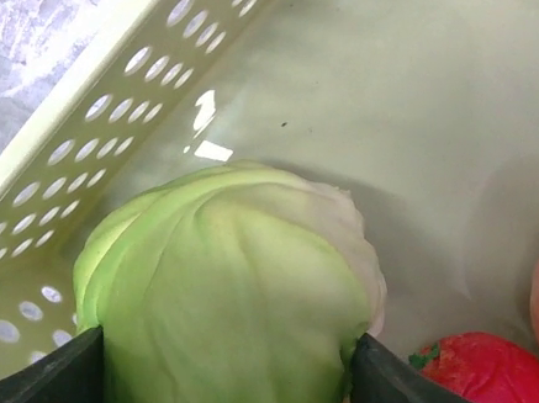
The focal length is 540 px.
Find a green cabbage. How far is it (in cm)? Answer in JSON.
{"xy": [230, 282], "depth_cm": 12.0}
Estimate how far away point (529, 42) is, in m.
0.179
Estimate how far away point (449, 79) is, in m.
0.184
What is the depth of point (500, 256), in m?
0.200
